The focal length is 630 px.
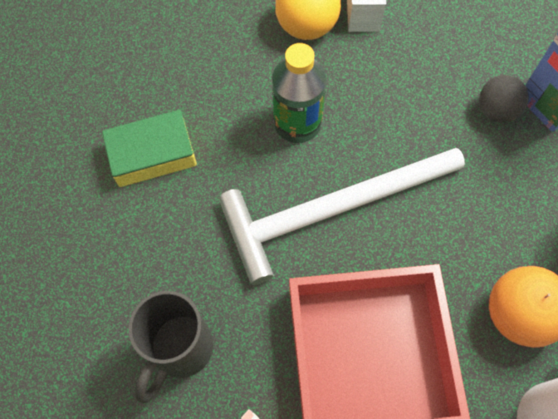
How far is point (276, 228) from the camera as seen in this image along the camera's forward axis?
70.9 centimetres

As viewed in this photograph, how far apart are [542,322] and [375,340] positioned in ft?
0.555

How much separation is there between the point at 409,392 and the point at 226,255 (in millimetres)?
250

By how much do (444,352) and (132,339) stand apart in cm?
31.5

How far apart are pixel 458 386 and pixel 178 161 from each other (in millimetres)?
395

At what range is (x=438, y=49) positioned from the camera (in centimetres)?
82.5

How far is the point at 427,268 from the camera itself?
66.3 cm

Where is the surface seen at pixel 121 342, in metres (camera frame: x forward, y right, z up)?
(0.686, -0.173, -0.146)

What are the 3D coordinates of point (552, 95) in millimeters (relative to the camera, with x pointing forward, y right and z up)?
(738, 321, 134)

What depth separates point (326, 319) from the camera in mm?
690

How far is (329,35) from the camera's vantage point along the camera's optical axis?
2.741ft

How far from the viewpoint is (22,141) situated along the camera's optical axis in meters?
0.781

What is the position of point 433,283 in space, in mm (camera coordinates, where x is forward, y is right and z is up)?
(667, 164, -79)

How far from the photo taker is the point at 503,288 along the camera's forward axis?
64.4 cm

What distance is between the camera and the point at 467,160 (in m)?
0.764

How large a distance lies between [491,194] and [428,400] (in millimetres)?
253

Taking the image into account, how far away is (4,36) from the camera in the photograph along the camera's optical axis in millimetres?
842
